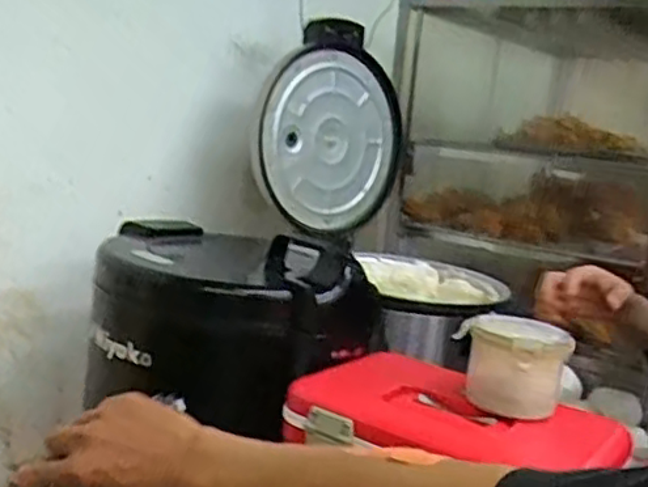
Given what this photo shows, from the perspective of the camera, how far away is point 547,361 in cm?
77.7

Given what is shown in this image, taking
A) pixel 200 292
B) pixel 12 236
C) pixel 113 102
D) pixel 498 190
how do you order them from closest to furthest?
1. pixel 200 292
2. pixel 12 236
3. pixel 113 102
4. pixel 498 190

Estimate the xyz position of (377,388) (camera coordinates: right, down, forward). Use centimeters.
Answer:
(5.8, 15.7, 82.8)

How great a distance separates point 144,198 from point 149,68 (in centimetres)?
24.8

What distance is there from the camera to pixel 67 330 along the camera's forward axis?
134.7 centimetres

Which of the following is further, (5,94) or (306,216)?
(306,216)

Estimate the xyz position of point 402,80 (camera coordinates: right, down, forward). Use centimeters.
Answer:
(20.4, -42.4, 198.0)

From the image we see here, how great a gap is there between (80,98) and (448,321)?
74.8 centimetres

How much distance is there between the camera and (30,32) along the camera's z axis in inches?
49.08

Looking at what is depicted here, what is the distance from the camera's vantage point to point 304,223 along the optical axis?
1.549 meters

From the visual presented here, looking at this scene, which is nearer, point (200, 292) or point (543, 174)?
point (200, 292)

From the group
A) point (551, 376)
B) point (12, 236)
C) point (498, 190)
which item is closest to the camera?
point (551, 376)

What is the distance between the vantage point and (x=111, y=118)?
1.384 m

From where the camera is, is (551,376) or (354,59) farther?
(354,59)

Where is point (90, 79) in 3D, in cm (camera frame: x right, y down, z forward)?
(-41.3, -29.1, 133.6)

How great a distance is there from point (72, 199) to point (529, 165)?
908mm

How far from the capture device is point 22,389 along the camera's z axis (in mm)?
1303

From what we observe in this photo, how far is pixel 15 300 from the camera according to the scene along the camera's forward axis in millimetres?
1236

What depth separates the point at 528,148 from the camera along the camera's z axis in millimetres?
1553

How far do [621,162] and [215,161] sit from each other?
802mm

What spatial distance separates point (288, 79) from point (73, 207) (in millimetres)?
503

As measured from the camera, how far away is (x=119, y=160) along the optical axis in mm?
1422

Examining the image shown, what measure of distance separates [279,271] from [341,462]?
23.85 inches
